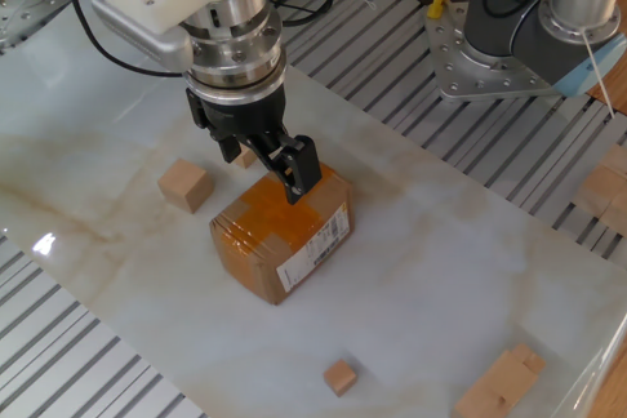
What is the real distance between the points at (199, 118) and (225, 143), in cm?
3.8
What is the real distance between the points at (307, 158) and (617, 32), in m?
0.539
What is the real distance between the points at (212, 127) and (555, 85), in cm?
53.8
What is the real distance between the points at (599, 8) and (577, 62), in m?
0.090
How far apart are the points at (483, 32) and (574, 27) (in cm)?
18.3
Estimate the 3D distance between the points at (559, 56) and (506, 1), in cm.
12.1
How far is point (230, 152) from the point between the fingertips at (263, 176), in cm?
4.5
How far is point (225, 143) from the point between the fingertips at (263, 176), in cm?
5.3
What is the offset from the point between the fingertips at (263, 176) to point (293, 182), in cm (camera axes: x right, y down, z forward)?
4.0, 1.2, -5.9
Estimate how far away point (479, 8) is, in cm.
93.7
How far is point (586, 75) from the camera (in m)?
0.856
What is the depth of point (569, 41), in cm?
83.1
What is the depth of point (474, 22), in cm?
96.7
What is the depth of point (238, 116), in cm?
51.2
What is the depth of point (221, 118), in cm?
51.6
